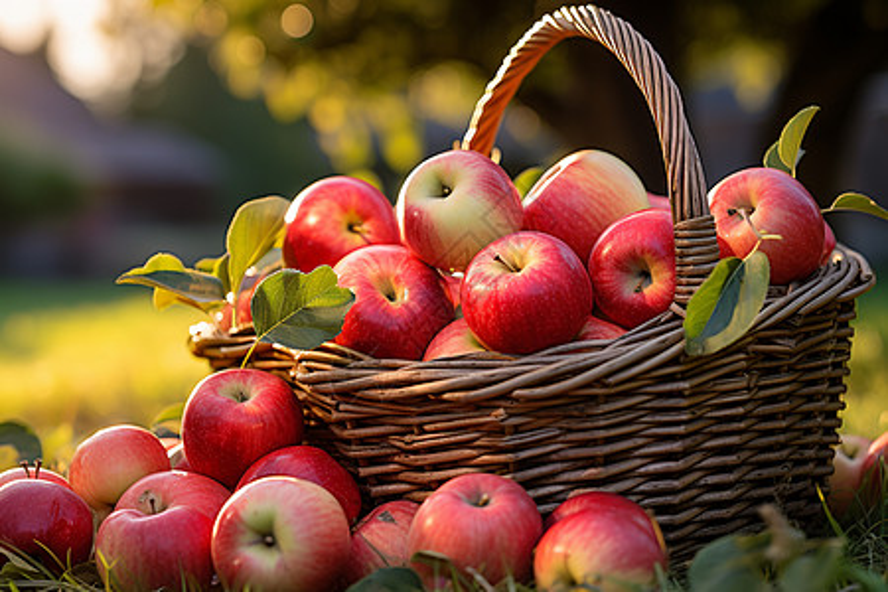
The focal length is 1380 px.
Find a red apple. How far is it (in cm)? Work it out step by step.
Location: (456, 208)
Opposite edges: (401, 239), (510, 178)
Size in pixels = √((510 − 401)² + (239 − 178)²) = 125 px
Physical size ≈ 7.7 cm
Distance from the camera = focal length × physical size / size in pixels = 1380 × 7.7 / 125 = 85.0 cm
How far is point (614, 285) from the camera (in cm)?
81.6
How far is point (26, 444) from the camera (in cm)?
96.3
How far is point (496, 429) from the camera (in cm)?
75.9
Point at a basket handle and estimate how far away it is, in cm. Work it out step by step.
Location: (660, 107)
Opposite edges: (533, 28), (715, 261)
Size in pixels = √((715 − 533)² + (261 − 28)²) = 296 px
Physical size ≈ 16.8 cm
Distance from the camera = focal length × physical size / size in pixels = 1380 × 16.8 / 296 = 78.3 cm
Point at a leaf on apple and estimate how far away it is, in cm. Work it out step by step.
Location: (253, 233)
Opposite edges: (229, 285), (275, 196)
Size in pixels = √((275 − 229)² + (285 − 196)²) = 100 px
Physical size ≈ 6.5 cm
Distance from the camera = focal length × physical size / size in pixels = 1380 × 6.5 / 100 = 89.7 cm
